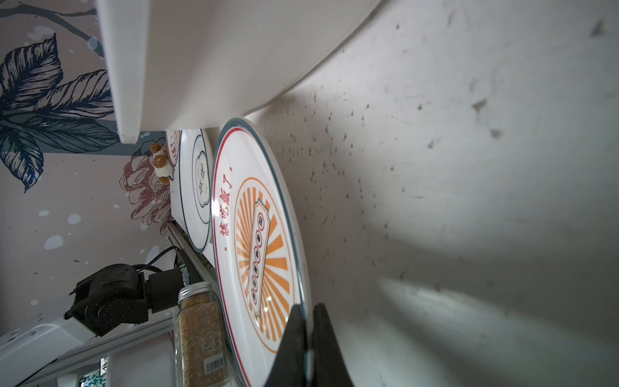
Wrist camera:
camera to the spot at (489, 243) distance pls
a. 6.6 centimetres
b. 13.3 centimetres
a.
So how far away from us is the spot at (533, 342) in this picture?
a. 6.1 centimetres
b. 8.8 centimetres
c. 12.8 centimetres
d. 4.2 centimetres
a.
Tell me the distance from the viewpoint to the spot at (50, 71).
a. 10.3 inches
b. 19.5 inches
b.
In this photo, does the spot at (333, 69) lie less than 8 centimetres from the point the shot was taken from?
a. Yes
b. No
b.
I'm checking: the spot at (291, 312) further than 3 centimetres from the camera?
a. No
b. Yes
b.
